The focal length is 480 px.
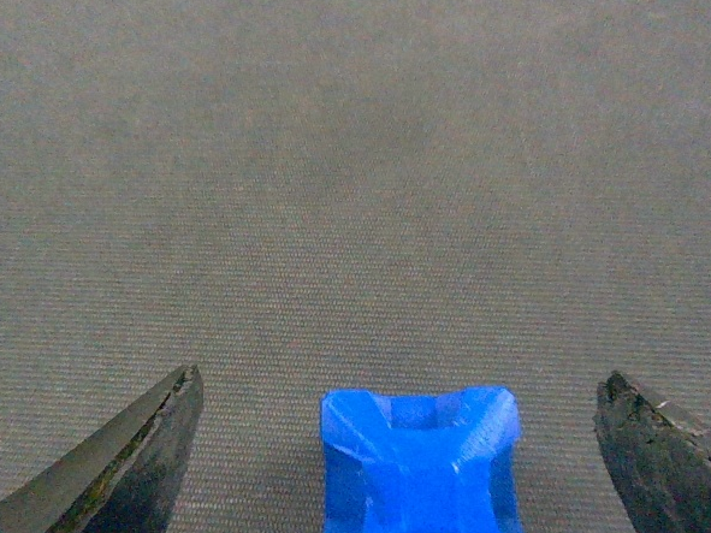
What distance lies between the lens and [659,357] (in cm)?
18.6

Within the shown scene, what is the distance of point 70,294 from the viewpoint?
208 millimetres

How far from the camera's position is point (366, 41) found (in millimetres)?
277

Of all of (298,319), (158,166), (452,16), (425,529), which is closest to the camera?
(425,529)

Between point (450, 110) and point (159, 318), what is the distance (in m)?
0.174

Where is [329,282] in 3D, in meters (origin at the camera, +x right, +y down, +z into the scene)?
(-0.011, 0.007, 0.206)

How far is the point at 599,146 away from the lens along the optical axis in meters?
0.235

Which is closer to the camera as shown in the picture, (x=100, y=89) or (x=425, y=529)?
(x=425, y=529)

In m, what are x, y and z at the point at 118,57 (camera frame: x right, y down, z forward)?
(-0.139, -0.123, 0.280)

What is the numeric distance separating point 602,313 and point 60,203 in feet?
0.828

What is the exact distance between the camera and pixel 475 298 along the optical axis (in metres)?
0.199

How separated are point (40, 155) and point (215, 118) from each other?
0.093 m

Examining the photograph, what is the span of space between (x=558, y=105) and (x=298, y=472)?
0.710 feet

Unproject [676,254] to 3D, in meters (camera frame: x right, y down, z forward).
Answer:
(0.139, -0.005, 0.206)

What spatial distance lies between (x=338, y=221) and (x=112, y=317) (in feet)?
0.349

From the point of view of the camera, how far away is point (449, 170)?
0.231m

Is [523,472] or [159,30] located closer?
[523,472]

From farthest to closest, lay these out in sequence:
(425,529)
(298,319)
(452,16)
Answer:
1. (452,16)
2. (298,319)
3. (425,529)

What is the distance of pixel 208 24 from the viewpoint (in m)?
0.290

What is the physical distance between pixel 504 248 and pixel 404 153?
6.8 centimetres

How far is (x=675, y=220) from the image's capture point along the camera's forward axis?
0.701ft

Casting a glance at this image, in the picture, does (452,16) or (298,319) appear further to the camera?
(452,16)

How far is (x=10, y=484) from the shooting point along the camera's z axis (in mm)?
174
